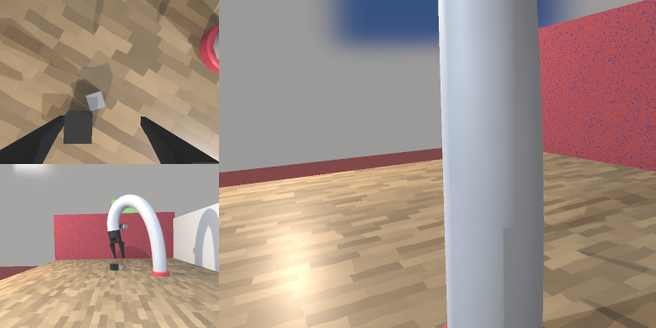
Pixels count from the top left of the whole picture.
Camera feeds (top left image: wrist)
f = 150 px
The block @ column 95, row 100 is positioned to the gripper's left.
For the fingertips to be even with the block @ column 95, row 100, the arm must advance 4.9 cm.
